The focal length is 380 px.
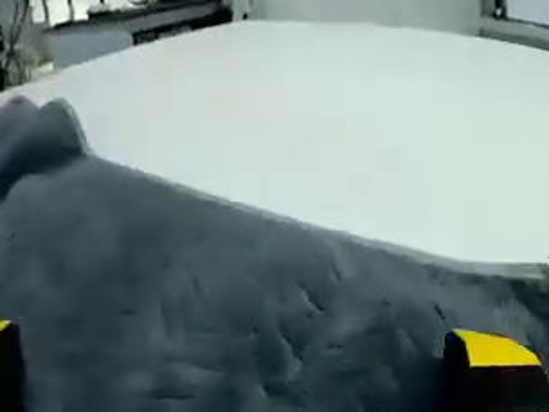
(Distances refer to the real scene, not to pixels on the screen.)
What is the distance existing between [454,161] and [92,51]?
8.780 feet

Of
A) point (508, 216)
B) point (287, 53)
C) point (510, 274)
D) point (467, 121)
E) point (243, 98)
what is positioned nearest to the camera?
point (510, 274)

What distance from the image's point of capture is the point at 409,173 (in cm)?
26.4

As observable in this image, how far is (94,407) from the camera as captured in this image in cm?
11.8

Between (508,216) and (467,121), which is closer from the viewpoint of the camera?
(508,216)

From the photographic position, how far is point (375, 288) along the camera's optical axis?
0.546 feet

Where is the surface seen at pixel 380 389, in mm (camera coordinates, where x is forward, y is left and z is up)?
(127, -41, -69)

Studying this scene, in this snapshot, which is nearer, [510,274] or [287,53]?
[510,274]

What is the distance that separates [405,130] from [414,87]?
0.496 feet

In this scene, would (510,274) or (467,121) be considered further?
(467,121)

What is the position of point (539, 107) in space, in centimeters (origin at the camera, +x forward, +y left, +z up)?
(38.1, -33.7, 10.8)

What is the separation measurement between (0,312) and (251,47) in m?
0.681

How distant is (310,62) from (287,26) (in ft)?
1.643

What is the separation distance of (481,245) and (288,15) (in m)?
2.837

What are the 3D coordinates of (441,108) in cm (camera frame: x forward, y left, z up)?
(37.8, -18.5, 10.0)

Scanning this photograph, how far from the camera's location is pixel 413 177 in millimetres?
261

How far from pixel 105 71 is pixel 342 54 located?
0.440 meters

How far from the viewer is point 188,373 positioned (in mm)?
136

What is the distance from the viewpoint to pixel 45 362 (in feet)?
0.431

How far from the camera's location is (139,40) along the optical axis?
213.7 centimetres

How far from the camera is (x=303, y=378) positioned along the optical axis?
13.4 cm

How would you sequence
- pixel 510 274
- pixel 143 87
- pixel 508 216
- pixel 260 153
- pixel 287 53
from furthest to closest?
1. pixel 287 53
2. pixel 143 87
3. pixel 260 153
4. pixel 508 216
5. pixel 510 274

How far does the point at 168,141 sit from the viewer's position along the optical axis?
13.00 inches
